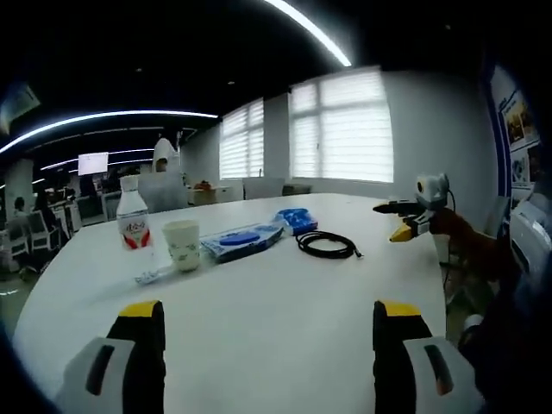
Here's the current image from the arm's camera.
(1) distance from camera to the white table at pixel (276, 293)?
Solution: 24.6 cm.
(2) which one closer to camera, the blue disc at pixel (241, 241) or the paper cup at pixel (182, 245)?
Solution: The paper cup.
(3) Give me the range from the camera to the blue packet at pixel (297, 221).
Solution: 53.7 cm.
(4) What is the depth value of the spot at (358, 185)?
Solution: 227.4 cm.
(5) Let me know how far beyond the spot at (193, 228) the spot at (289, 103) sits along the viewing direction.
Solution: 246.5 cm.
